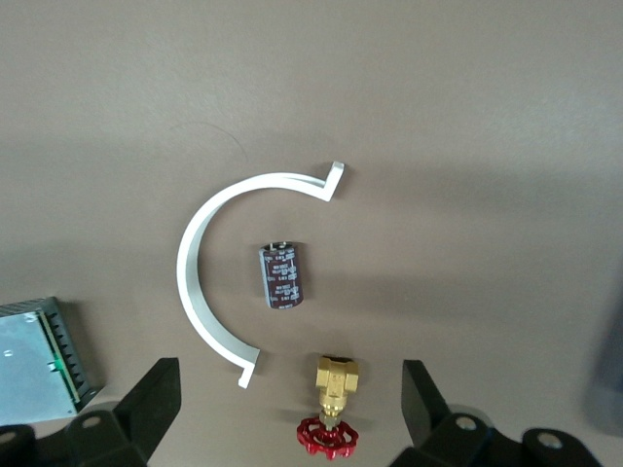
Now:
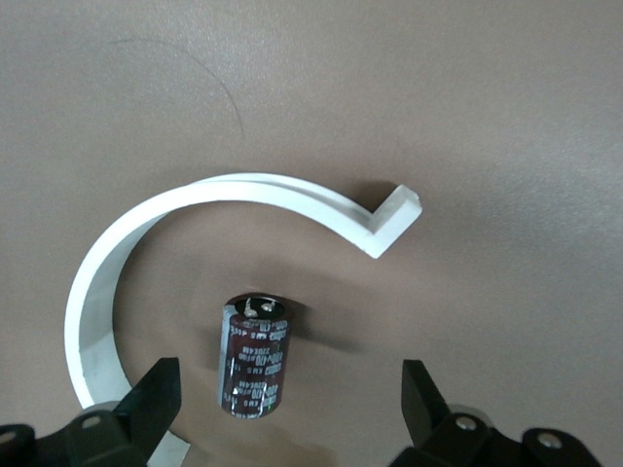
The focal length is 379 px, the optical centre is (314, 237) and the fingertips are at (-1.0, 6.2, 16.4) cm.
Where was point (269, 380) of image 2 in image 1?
[292, 283]
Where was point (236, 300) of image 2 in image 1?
[264, 246]
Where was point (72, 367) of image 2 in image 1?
[185, 306]
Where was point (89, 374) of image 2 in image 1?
[195, 308]
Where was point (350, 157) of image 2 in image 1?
[306, 154]
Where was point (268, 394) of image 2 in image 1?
[293, 292]
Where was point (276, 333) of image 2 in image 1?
[289, 254]
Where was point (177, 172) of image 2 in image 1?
[217, 186]
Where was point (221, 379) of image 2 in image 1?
[266, 290]
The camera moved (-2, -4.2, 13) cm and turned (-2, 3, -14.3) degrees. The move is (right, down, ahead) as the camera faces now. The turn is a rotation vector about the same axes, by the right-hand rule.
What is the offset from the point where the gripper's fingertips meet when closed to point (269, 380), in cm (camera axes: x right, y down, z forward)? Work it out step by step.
Same point in image 1: (292, 283)
Lens distortion: small
Corrected for the turn = (292, 283) rotated by (2, -3, 14.3) degrees = (263, 261)
Parallax in y = 261 - 380 = -119 px
Pixels from centre = 261 - 237 = 24 px
Depth = (focal length * move down - pixels from centre * move ahead) / parallax = (379 * (-4.2) - 24 * 13) / (-119) = (-1591.8 - 312) / (-119) = -1903.8 / (-119) = 16.0 cm
Right of the camera = (x - centre x) * depth / focal length = (269 - 314) * 16.0 / 379 = -1.9 cm
Down from the camera = (y - centre y) * depth / focal length = (380 - 237) * 16.0 / 379 = 6.0 cm
From the fingertips = (right, down, depth) - fingertips = (-1.9, 6.0, 16.0) - (-1.0, 6.2, 16.4) = (-0.9, -0.2, -0.4) cm
Would closing now pinch that exact spot? yes
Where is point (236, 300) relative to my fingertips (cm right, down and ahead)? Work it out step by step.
Same point in image 1: (264, 246)
Lens distortion: small
Corrected for the turn = (264, 246) rotated by (2, -3, 14.3) degrees = (245, 218)
Parallax in y = 218 - 300 = -82 px
Pixels from centre = 218 - 237 = -19 px
Depth = (focal length * move down - pixels from centre * move ahead) / parallax = (379 * (-4.2) - (-19) * 13) / (-82) = (-1591.8 - (-247)) / (-82) = -1344.8 / (-82) = 16.4 cm
Right of the camera = (x - centre x) * depth / focal length = (236 - 314) * 16.4 / 379 = -3.4 cm
Down from the camera = (y - centre y) * depth / focal length = (300 - 237) * 16.4 / 379 = 2.7 cm
From the fingertips = (right, down, depth) - fingertips = (-3.4, 2.7, 16.4) - (-1.0, 6.2, 16.4) = (-2.4, -3.5, 0.0) cm
Would closing now pinch that exact spot? no
